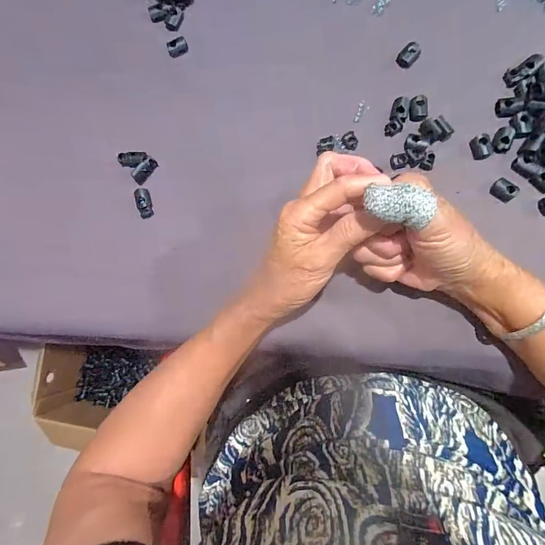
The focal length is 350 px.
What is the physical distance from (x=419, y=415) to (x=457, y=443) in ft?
0.109

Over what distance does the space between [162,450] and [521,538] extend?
260mm

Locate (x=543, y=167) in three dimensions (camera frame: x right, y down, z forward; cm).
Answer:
(24.0, -9.3, 31.0)

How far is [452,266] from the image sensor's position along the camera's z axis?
0.243 metres

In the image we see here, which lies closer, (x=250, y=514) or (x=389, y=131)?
(x=250, y=514)

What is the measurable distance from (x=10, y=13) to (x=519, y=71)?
54.7 centimetres

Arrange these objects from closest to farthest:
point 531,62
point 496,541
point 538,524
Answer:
point 496,541 < point 538,524 < point 531,62

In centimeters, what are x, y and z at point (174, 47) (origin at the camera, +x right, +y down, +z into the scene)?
(-10.1, -23.3, 36.3)

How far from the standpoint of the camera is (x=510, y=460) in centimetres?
30.9

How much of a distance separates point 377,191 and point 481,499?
0.752ft

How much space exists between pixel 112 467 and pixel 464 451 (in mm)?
289

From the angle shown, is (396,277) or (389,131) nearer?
(396,277)

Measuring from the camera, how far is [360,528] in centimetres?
20.8

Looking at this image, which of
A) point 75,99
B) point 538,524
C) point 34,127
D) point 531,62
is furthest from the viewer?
point 75,99

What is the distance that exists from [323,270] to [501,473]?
0.742ft

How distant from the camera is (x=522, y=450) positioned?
1.169 feet

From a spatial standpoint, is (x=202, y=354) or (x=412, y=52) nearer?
(x=202, y=354)

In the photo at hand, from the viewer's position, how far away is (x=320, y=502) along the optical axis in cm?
22.4

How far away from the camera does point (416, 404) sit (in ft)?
1.032

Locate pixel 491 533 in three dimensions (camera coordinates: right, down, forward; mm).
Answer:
(132, 157, 211)

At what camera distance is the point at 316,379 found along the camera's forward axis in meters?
0.340

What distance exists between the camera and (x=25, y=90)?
386mm

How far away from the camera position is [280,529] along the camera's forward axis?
0.694 ft
